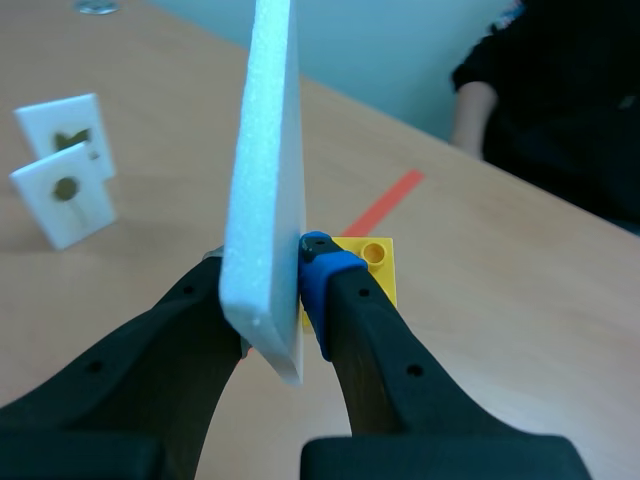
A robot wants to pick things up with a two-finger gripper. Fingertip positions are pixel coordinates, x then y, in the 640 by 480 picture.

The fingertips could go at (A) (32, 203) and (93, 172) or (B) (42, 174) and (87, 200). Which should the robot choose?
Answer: B

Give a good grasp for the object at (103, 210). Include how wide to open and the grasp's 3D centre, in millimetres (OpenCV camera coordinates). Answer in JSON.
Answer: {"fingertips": [[20, 213], [98, 165]], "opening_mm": 73, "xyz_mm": [-215, -41, 314]}

